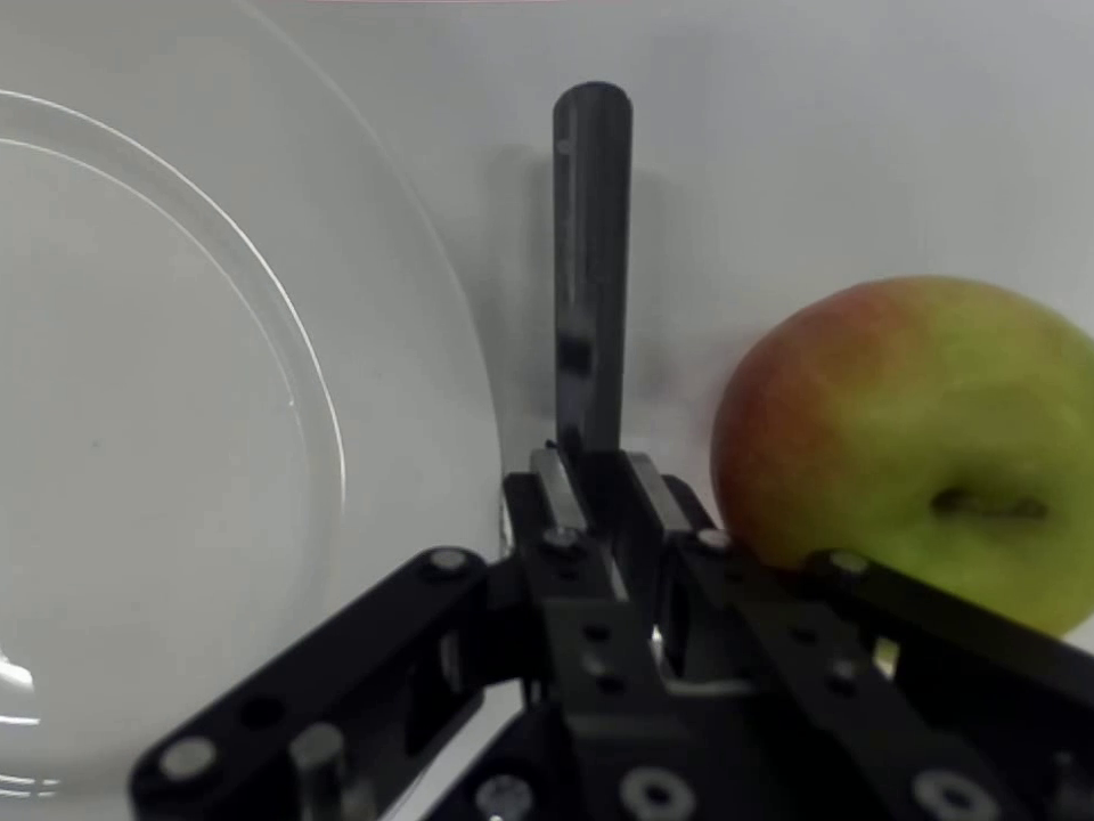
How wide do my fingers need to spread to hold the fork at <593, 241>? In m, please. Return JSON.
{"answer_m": 0.015}
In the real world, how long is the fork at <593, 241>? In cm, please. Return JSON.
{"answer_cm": 7.7}
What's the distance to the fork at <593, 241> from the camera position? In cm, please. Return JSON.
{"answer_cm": 16.2}
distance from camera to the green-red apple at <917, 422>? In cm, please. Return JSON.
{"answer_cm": 12.3}
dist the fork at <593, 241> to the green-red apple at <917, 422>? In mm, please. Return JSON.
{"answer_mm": 69}
